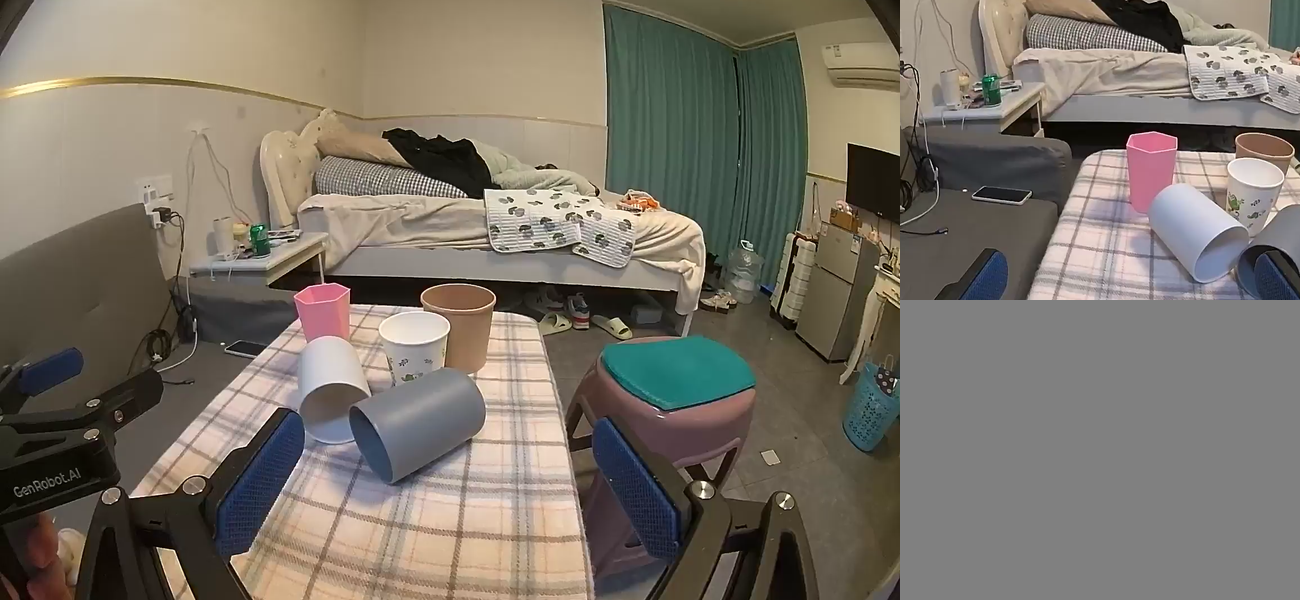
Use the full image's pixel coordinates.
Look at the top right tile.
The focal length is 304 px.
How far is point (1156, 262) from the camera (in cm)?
32.0
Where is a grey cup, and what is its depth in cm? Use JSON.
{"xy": [1287, 246], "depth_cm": 23.8}
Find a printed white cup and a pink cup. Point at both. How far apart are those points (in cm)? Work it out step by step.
Printed white cup: at (1253, 190), depth ≈ 31.8 cm
Pink cup: at (1149, 168), depth ≈ 36.8 cm
Difference in the image plane ≈ 11.6 cm
Depth difference = 36.8 - 31.8 = 5.0 cm
Distance = √(difference in the image plane² + depth difference²) = √(11.6² + 5.0²) = 12.6 cm
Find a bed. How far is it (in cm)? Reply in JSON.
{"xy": [1166, 70], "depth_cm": 141.8}
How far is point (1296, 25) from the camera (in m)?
2.57
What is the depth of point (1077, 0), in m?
1.60
